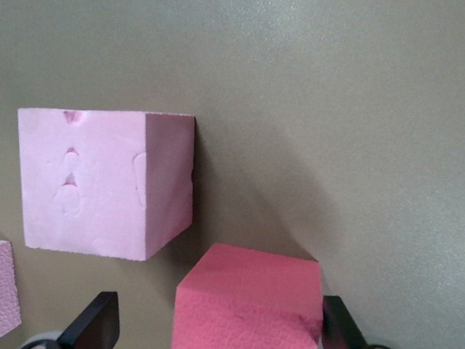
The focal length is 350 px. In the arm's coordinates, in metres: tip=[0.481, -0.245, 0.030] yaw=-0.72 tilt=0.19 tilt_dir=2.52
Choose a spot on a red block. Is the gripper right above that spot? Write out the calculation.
Red block: pixel (249, 330)
Spot straight below the gripper: (220, 313)
Offset right in the image ≈ 0.017 m
Offset up in the image ≈ 0.006 m (as if seen from straight overhead; perspective puts the point's pixel below the landing spot)
Image right, in the arm's axes = (cos(yaw), sin(yaw)) = (cos(-0.72), sin(-0.72)) = (0.752, -0.659)
Image up, in the arm's axes = (-sin(yaw), cos(yaw)) = (0.659, 0.752)
Move = offset right × image right + offset up × image up = 0.017 × (0.752, -0.659) + 0.006 × (0.659, 0.752) = (0.017, -0.007) m
Goal = tip + move = (0.481, -0.245) + (0.017, -0.007) = (0.498, -0.252) m
Length of the move = √(0.017² + (-0.007)²) = 0.018 m
Lined up (within 0.02 m)? 0.018 < 0.02, so yes
